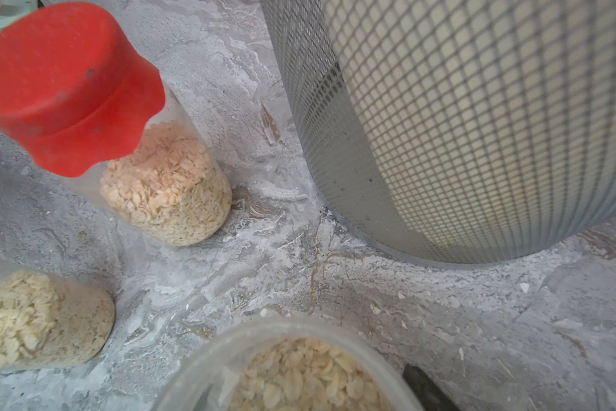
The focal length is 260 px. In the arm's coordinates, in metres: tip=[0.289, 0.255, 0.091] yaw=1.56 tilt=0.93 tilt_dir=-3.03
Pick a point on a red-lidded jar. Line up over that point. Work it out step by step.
Red-lidded jar: pixel (61, 84)
Spot straight below the gripper: (328, 377)
Gap right in the picture: about -0.087 m
Gap up in the picture: about 0.094 m
Picture right, in the arm's axes = (cos(yaw), sin(yaw)) = (cos(1.56), sin(1.56)) = (0.011, 1.000)
Picture up, in the arm's axes = (-sin(yaw), cos(yaw)) = (-1.000, 0.011)
Move = gap right * picture right + gap up * picture up = -0.087 * (0.011, 1.000) + 0.094 * (-1.000, 0.011) = (-0.095, -0.086) m
New position = tip + move = (0.289, 0.255) + (-0.095, -0.086) = (0.194, 0.169) m
Length of the move = sqrt((-0.095)^2 + (-0.086)^2) = 0.128 m
Lined up before moving (within 0.02 m)? 0.128 >= 0.02, so no
